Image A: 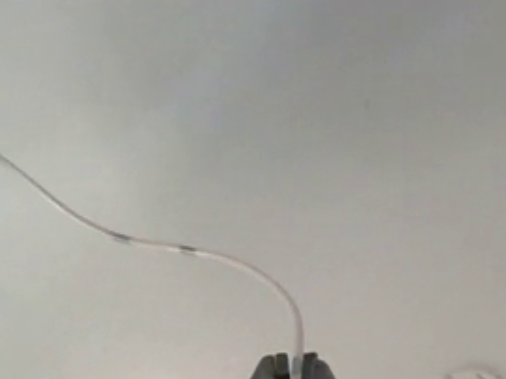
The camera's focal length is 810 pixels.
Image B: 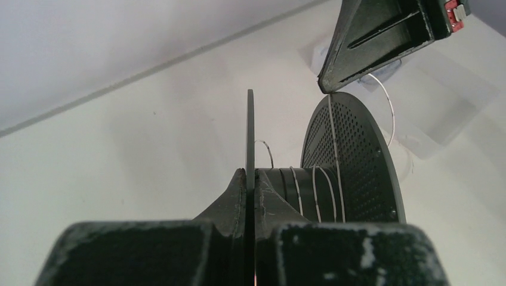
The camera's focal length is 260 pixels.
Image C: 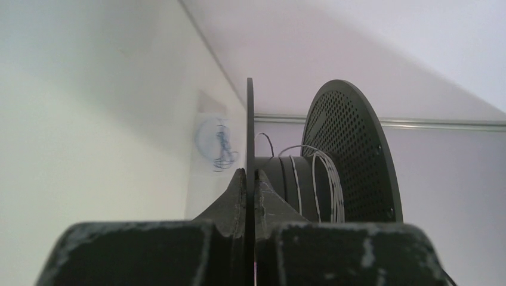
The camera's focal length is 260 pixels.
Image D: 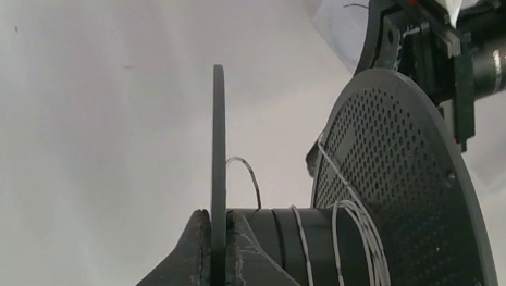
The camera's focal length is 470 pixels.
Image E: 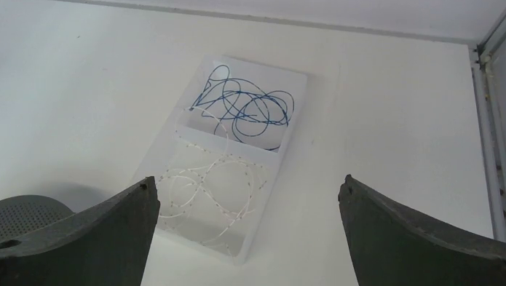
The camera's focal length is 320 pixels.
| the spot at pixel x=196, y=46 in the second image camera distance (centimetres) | 60.7 |
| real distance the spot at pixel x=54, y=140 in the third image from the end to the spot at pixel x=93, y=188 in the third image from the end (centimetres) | 8.4 |
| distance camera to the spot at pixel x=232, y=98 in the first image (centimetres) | 40.1 |
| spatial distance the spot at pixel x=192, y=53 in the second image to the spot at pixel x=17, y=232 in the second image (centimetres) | 47.7 |
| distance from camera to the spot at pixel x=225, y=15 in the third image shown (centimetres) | 54.8 |
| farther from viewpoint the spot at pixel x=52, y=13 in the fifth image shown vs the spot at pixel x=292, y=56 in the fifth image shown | spot at pixel x=52, y=13 in the fifth image shown |
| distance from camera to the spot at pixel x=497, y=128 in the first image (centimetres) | 33.0 |
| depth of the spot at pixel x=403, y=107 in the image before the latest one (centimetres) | 16.3 |
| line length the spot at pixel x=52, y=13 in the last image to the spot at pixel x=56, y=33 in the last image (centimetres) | 7.8 |
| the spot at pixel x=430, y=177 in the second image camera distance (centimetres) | 44.0 |
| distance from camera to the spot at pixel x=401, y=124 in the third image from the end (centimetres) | 93.6 |
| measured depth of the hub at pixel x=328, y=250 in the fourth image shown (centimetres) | 17.5 |
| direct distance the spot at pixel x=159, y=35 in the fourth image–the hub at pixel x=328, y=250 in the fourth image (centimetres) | 41.4 |
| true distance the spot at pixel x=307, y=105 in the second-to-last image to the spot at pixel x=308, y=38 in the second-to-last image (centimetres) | 9.5 |
